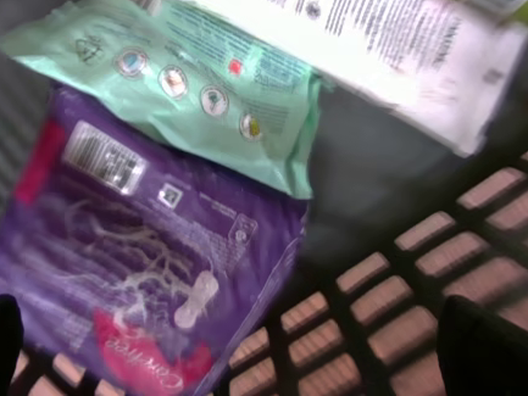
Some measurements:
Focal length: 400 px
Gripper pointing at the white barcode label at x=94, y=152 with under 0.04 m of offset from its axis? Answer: no
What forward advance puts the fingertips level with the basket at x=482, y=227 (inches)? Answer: 3.1
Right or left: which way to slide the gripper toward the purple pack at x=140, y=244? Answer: left
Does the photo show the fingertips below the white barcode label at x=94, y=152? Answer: yes
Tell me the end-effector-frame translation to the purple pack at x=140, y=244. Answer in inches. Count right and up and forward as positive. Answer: [-1.4, -1.2, 2.9]
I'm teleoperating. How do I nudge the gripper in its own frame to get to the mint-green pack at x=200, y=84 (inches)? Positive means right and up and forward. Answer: [-0.3, 1.4, 3.7]
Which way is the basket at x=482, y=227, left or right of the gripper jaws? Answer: right
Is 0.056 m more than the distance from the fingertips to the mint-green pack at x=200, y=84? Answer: no
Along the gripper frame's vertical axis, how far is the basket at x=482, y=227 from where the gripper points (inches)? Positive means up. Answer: -1.0
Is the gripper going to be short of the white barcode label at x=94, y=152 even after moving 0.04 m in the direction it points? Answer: yes
